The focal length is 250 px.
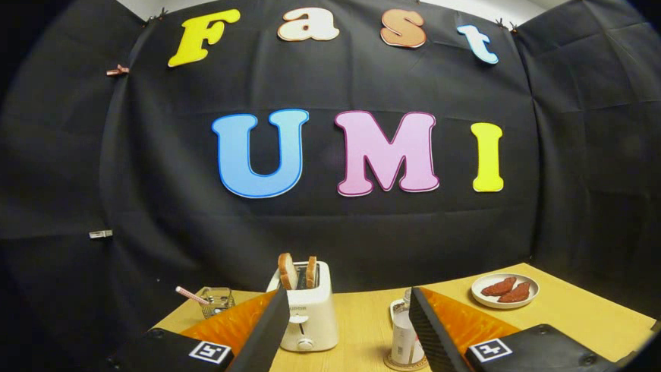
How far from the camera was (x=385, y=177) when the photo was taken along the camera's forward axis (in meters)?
0.76

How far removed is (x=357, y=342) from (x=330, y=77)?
0.85 meters

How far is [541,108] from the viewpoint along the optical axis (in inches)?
34.10

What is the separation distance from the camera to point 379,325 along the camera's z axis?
18.16 inches

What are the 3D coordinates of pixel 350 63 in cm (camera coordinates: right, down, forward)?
(5.9, -49.1, 76.9)

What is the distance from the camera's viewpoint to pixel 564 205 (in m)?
0.77

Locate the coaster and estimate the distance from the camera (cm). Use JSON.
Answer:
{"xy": [392, 364], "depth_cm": 32.1}

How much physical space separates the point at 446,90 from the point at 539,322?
0.93 m

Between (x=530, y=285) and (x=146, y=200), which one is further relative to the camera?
(x=146, y=200)

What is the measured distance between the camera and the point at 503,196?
850 millimetres

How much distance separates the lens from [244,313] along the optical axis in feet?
0.35

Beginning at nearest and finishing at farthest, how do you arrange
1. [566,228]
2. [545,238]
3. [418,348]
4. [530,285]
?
[418,348] < [530,285] < [566,228] < [545,238]

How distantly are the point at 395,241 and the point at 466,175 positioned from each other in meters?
0.39

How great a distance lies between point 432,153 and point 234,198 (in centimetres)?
66.5

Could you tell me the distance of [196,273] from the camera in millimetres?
694

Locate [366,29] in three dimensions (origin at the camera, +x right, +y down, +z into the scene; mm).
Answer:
(122, -713, 791)

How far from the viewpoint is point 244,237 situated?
0.71m

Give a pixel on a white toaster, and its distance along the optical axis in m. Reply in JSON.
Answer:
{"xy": [309, 316], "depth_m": 0.373}
